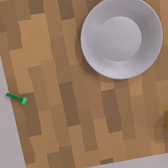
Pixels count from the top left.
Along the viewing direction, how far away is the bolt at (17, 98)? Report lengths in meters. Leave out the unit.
0.416

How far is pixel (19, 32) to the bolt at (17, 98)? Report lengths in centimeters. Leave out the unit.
13.4

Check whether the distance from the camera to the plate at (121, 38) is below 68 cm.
Yes.

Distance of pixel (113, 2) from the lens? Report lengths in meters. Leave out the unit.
0.406

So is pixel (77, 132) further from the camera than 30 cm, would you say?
Yes.

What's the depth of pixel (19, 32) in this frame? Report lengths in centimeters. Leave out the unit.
41.0

